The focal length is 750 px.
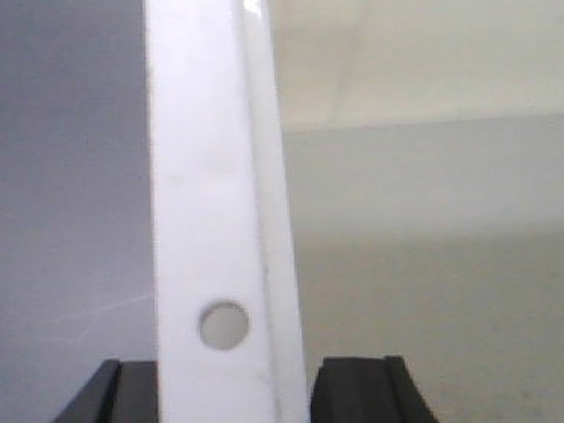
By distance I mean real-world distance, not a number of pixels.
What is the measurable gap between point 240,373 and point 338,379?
1.9 centimetres

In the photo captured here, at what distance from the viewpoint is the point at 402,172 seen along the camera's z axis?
18.43 inches

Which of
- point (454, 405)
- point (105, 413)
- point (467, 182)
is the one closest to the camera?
point (105, 413)

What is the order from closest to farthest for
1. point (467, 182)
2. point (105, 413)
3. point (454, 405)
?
1. point (105, 413)
2. point (454, 405)
3. point (467, 182)

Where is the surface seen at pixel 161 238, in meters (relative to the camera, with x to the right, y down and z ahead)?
(-0.015, 0.003, 0.094)

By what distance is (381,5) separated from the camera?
0.28 m

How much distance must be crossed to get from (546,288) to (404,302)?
0.08m

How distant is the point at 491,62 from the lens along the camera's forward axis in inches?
14.54

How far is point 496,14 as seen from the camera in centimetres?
29.3

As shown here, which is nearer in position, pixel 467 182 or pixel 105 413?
pixel 105 413

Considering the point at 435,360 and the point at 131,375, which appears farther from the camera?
the point at 435,360

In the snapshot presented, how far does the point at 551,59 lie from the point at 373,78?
0.09 meters

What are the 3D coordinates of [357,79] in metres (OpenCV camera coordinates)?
(0.037, -0.066, 0.377)

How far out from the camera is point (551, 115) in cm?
52.5

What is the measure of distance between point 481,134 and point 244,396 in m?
0.45

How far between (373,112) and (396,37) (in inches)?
6.25

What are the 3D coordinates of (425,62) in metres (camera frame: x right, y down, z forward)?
(0.067, -0.069, 0.353)

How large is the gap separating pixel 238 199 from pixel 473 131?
1.435 ft

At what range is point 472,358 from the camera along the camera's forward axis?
36.1 cm

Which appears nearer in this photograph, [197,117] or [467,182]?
[197,117]

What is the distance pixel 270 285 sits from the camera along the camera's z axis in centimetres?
9.4

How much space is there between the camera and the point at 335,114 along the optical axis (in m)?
0.46

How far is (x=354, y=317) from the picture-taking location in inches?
14.48
